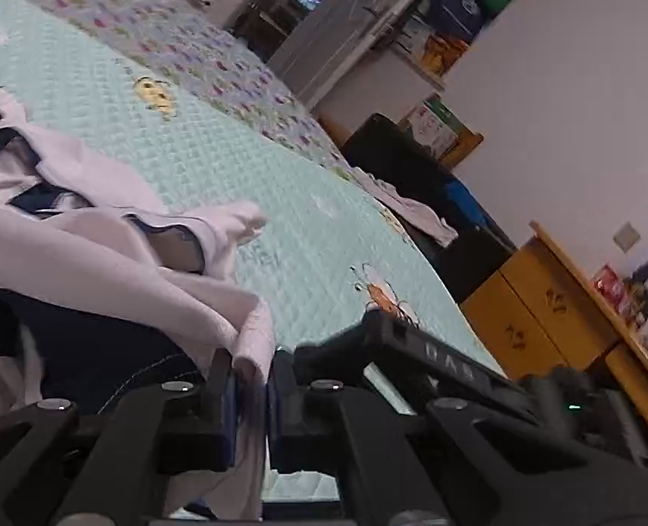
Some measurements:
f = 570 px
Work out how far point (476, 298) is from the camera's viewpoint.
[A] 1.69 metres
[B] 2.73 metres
[A]

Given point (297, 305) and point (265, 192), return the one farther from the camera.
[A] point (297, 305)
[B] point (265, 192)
[B]

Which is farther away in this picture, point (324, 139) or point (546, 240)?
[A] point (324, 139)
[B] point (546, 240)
[B]

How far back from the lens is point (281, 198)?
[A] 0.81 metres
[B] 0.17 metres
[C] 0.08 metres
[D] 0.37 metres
[A]

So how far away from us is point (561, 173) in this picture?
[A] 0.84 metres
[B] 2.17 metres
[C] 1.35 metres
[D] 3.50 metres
[B]

